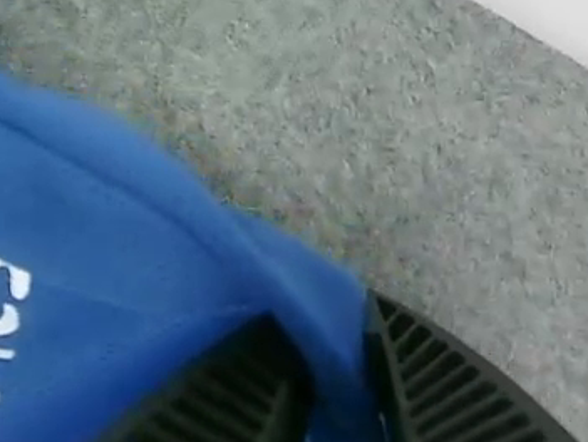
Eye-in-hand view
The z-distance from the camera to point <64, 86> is 22.4 cm.
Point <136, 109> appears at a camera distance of 23.0 cm.
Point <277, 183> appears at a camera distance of 24.2 cm.
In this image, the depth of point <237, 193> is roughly 23.6 cm.
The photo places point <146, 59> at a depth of 23.6 cm.
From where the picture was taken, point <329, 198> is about 24.7 cm away.
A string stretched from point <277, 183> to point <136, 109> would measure 4.8 cm.
